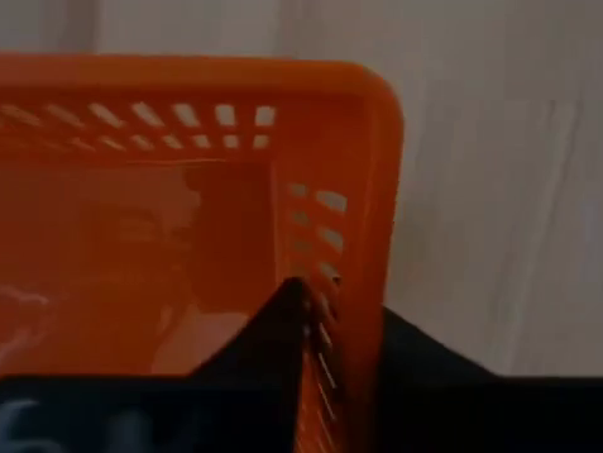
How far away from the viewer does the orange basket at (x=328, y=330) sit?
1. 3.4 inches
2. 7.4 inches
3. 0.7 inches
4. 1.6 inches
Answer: 1. 3.4 inches
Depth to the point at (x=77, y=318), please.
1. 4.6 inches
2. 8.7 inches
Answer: 1. 4.6 inches
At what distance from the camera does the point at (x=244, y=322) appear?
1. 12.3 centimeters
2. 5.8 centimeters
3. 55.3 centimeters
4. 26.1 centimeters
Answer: 1. 12.3 centimeters
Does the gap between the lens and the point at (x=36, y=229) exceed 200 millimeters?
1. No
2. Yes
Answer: 1. No
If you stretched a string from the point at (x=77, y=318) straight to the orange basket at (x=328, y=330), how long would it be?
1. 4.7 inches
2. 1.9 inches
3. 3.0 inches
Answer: 3. 3.0 inches
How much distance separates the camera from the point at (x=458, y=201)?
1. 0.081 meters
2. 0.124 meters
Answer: 2. 0.124 meters
